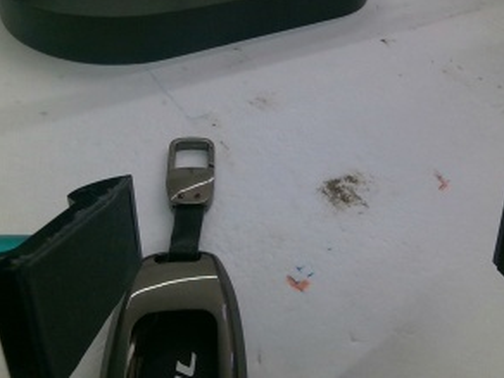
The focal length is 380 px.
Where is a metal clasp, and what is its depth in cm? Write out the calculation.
Location: (189, 182)
Edge pixels: (168, 172), (213, 172)
Apparent size = 213 - 168 = 45 px
Actual size: about 2.0 cm
Distance = focal length * actual size / apparent size = 380 * 2.0 / 45 = 16.9 cm
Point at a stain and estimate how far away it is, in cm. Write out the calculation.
Location: (339, 189)
Edge pixels: (323, 193), (361, 190)
Apparent size = sqrt((361 - 323)^2 + (193 - 190)^2) = 38 px
Actual size: about 2.0 cm
Distance = focal length * actual size / apparent size = 380 * 2.0 / 38 = 20.0 cm
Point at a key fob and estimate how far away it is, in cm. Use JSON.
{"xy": [176, 339], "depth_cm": 11.9}
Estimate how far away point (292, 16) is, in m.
0.272
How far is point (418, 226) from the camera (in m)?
0.177
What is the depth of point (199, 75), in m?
0.230
